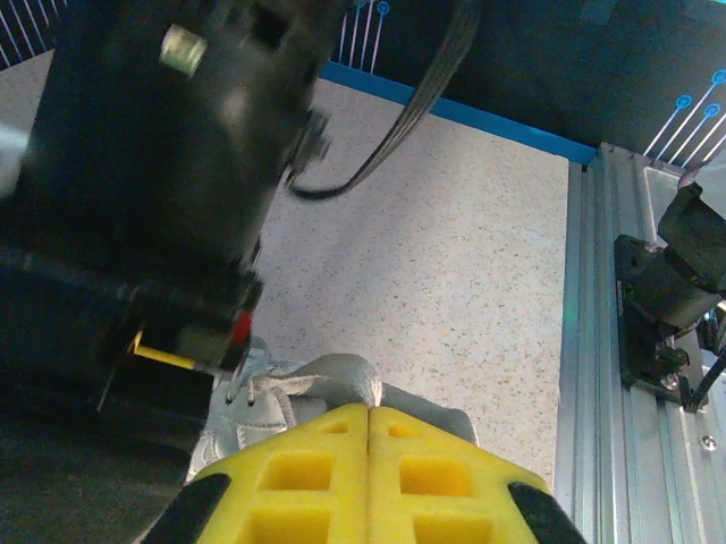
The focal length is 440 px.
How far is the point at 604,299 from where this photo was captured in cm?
44.2

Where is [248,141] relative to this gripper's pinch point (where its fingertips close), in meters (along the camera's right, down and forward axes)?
(-0.026, -0.063, 0.004)

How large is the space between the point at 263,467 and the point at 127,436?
0.129 ft

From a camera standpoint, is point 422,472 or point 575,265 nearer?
point 422,472

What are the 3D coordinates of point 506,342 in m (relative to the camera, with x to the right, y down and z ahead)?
(0.125, 0.062, 0.385)

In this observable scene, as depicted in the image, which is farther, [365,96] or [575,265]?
[365,96]

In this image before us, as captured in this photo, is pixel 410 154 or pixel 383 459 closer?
pixel 383 459

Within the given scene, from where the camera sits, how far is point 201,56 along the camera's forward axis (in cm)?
8.5

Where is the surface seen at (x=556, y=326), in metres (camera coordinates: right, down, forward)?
(0.179, 0.051, 0.406)

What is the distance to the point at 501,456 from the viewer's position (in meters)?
0.318

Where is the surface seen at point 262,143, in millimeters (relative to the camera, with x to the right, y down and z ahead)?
(-23, -29, 100)

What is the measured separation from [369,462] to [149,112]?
7.7 cm

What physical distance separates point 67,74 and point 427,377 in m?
0.312

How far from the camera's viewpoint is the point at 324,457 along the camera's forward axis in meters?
0.071

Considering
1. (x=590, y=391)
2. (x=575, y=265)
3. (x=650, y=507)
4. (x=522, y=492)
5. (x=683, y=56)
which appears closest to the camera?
(x=522, y=492)

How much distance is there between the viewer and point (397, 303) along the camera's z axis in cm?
39.6

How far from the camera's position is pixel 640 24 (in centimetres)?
53.9

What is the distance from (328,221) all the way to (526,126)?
39.6 cm

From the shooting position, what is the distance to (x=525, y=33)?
58.9 centimetres

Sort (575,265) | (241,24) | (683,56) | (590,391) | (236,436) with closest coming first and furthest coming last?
1. (241,24)
2. (236,436)
3. (590,391)
4. (575,265)
5. (683,56)

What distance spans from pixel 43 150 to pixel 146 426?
6.0 centimetres

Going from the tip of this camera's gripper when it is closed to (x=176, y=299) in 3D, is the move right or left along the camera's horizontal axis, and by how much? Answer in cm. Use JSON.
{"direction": "left", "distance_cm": 3.7}

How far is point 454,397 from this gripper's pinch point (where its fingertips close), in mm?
267

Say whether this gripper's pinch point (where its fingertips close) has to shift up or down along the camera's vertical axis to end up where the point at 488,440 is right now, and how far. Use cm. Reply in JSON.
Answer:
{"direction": "down", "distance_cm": 9.1}

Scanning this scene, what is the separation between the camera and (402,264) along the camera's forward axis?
0.428 metres

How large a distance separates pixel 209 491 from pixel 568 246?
0.498 meters

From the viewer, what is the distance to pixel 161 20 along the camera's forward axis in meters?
0.082
